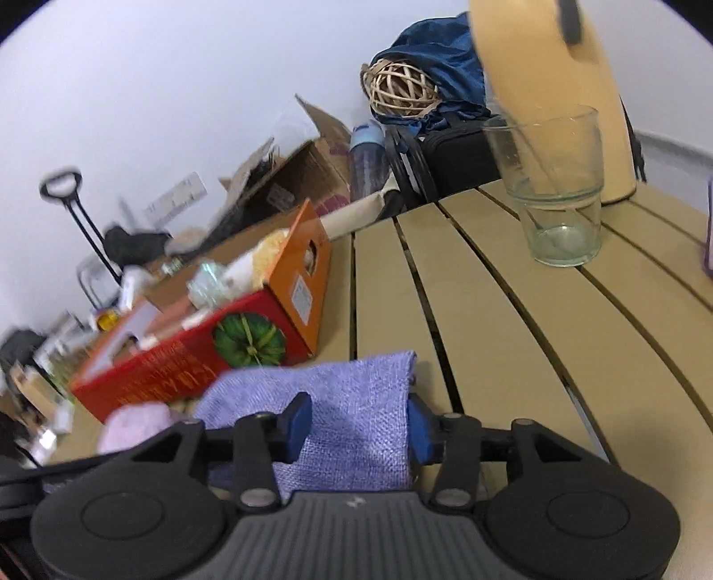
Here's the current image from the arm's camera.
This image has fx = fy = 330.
Query: What's the camera's distance to the surface at (604, 369)?
Result: 13.1cm.
Query: tan slatted wooden table visible? Answer yes or no.
Result: Yes.
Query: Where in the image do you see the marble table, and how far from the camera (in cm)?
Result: I can't find the marble table in this picture.
Query: Camera distance of the surface at (349, 471)?
Result: 12.5cm.
